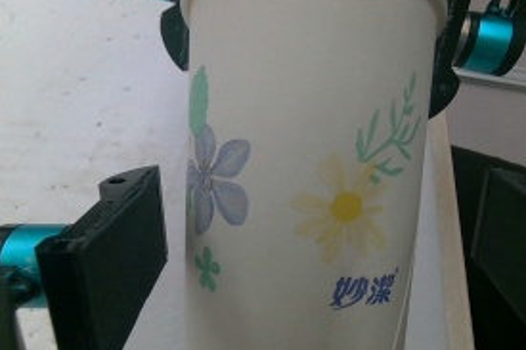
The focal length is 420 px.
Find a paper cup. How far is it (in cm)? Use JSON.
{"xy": [314, 27], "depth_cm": 6.3}
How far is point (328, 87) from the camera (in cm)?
6.4
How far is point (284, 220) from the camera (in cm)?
6.6
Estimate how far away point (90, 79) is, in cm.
27.2
